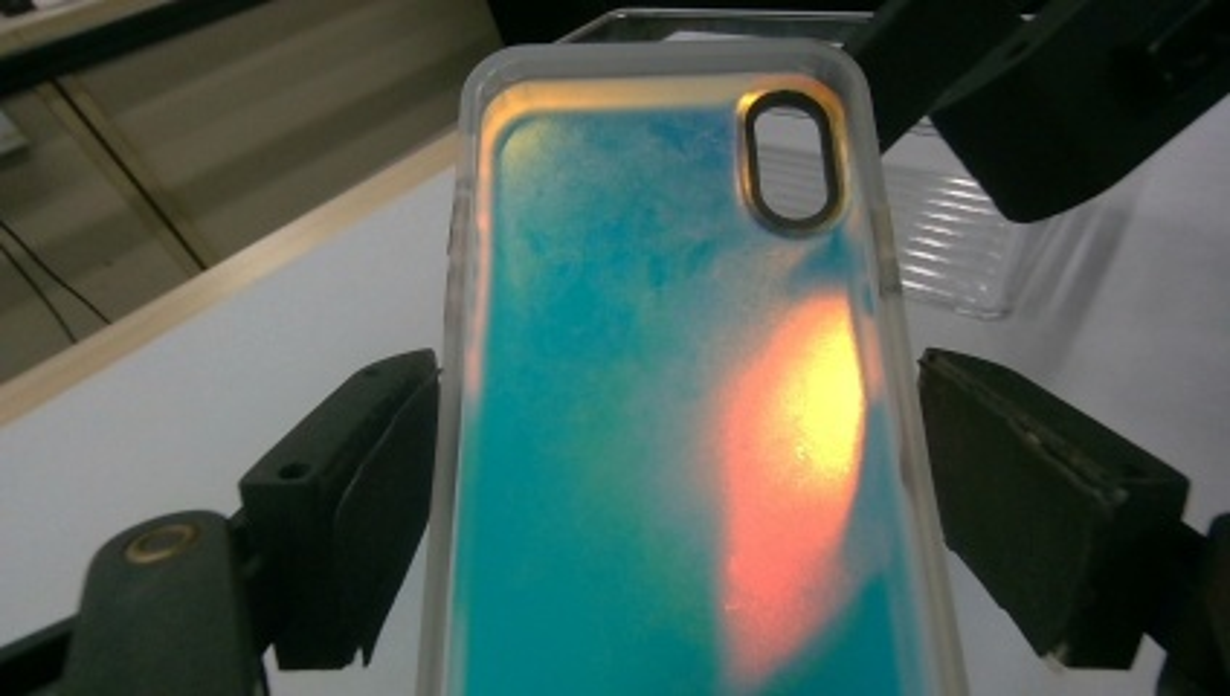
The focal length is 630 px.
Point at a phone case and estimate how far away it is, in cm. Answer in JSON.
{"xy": [686, 537], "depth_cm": 8.3}
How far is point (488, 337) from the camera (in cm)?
9.2
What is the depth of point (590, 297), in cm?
9.4
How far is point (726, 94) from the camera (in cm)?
10.3
